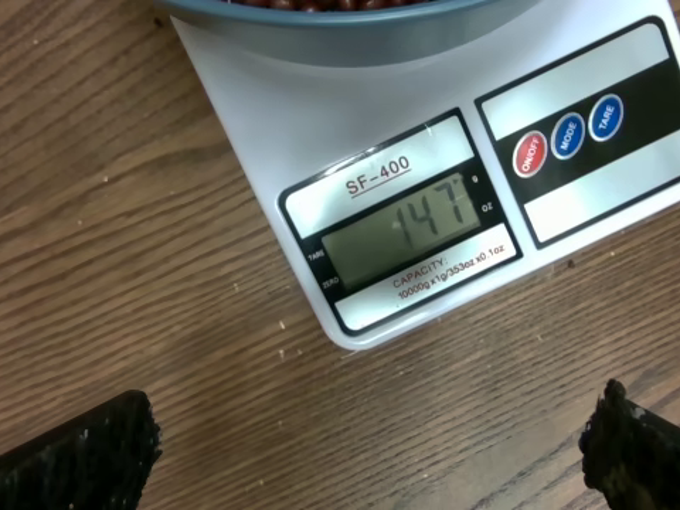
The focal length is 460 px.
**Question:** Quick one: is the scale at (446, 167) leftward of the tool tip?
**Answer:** No

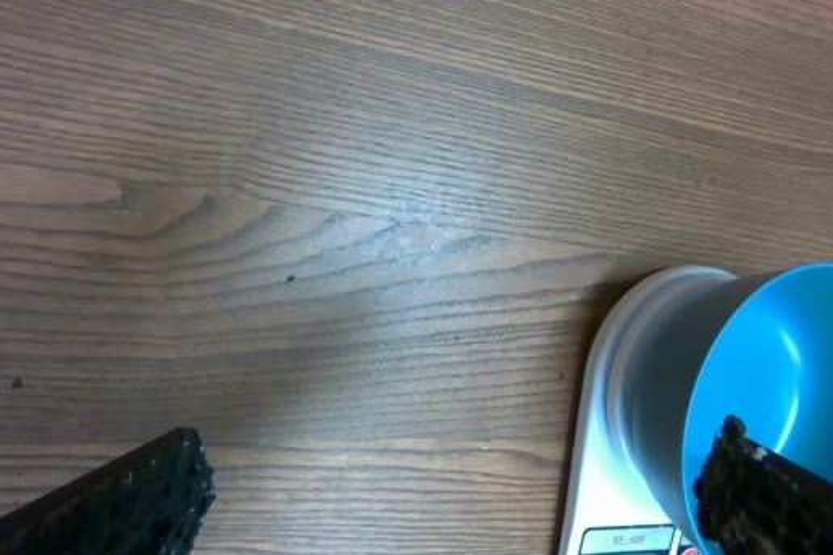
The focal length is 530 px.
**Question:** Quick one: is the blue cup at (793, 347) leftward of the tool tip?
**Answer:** No

